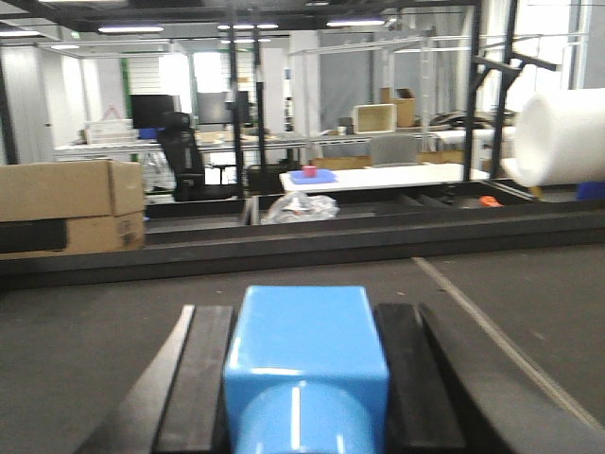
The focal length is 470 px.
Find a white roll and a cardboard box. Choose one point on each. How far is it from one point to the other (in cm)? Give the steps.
White roll: at (560, 134), depth ≈ 141.4 cm
Cardboard box: at (61, 208), depth ≈ 107.8 cm
Difference across the image ≈ 133.5 cm
Depth difference = 141.4 - 107.8 = 33.6 cm
Straight-line distance = sqrt(difference across the image^2 + depth difference^2) = sqrt(133.5^2 + 33.6^2) = 137.7 cm
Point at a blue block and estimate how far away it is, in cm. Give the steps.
Pixel: (307, 373)
Opposite edges: (224, 370), (387, 370)
Apparent size = 387 - 224 = 163 px
Physical size ≈ 2.8 cm
Depth = focal length * physical size / apparent size = 470 * 2.8 / 163 = 8.1 cm
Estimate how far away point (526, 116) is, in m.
1.556
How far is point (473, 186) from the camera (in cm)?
197.4
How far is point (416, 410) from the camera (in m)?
0.081
